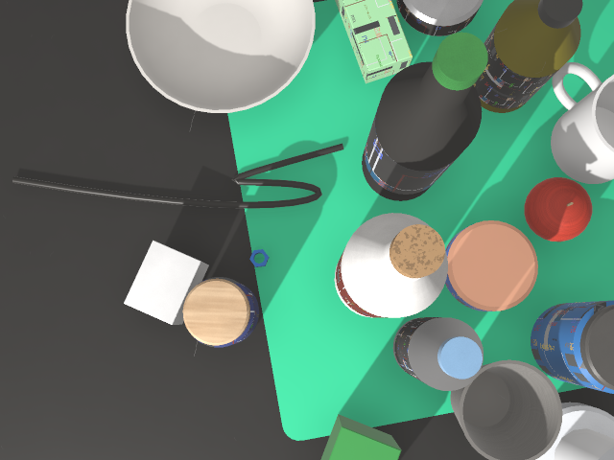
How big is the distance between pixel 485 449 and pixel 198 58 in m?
0.457

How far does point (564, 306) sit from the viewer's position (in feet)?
2.207

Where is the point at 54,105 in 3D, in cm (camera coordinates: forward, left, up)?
(74.1, 25.4, 12.5)

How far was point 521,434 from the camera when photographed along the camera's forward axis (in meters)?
0.646

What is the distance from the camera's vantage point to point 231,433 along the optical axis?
0.703m

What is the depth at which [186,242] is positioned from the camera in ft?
2.377

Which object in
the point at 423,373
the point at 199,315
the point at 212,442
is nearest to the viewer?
the point at 423,373

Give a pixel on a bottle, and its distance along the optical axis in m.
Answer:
[527,51], 0.600 m

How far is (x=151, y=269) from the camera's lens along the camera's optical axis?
0.667m

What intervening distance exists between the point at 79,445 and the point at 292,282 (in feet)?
0.835

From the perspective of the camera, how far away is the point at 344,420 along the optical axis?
0.675m

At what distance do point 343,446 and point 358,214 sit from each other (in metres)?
0.224

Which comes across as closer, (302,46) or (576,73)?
(576,73)

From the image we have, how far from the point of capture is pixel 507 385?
0.701 m

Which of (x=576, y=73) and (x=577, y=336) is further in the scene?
(x=576, y=73)

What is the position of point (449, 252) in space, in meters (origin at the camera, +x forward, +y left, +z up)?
(0.690, -0.133, -0.021)

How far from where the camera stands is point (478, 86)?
27.94 inches

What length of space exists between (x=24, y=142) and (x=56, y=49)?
3.95 inches

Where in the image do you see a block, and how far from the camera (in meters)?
[165, 283], 0.666 meters
